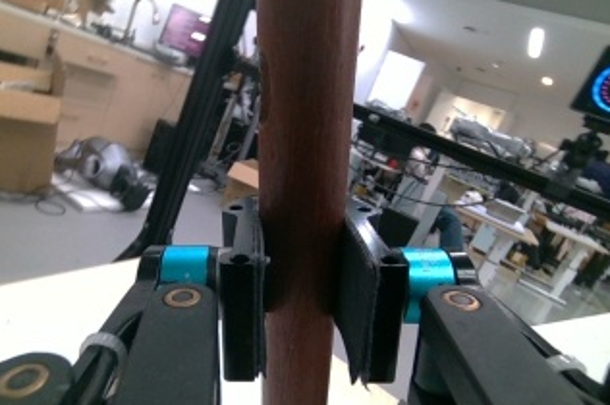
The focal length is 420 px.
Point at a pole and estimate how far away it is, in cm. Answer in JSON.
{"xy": [305, 12], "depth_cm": 7.8}
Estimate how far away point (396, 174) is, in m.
3.936
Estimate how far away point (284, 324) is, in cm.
9.8
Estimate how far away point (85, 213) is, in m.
2.175
